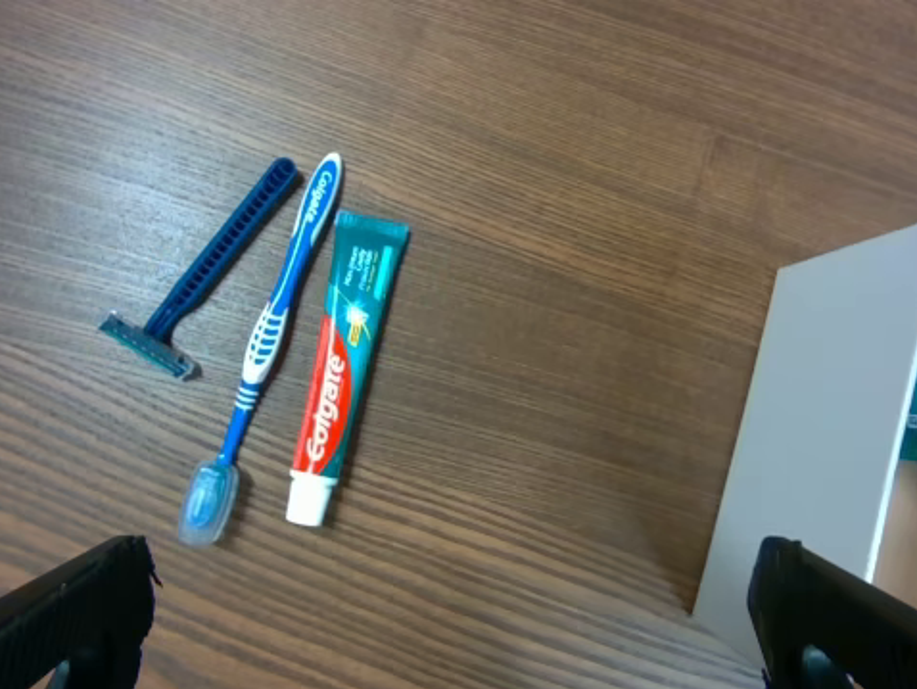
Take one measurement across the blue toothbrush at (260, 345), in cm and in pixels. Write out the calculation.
Actual span: about 18.2 cm
Opposite edges: (194, 544), (324, 159)
Span in the image = sqrt((324 - 194)^2 + (544 - 159)^2) = 406 px
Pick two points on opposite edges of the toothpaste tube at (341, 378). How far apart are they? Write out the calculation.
Actual span: about 14.2 cm
Opposite edges: (312, 525), (373, 220)
Span in the image = sqrt((373 - 312)^2 + (525 - 220)^2) = 311 px
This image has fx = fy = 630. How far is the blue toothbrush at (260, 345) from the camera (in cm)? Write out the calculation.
Depth = focal length * actual span / span in the image = 630 * 18.2 / 406 = 28.2 cm
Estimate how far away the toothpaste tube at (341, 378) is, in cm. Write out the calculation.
Depth = focal length * actual span / span in the image = 630 * 14.2 / 311 = 28.8 cm
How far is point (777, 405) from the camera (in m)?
0.29
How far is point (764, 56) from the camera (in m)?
0.33
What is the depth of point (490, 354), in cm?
30.3
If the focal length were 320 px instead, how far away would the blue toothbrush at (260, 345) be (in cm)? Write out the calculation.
Depth = focal length * actual span / span in the image = 320 * 18.2 / 406 = 14.3 cm
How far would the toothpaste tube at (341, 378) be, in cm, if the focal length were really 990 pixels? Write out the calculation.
Depth = focal length * actual span / span in the image = 990 * 14.2 / 311 = 45.2 cm
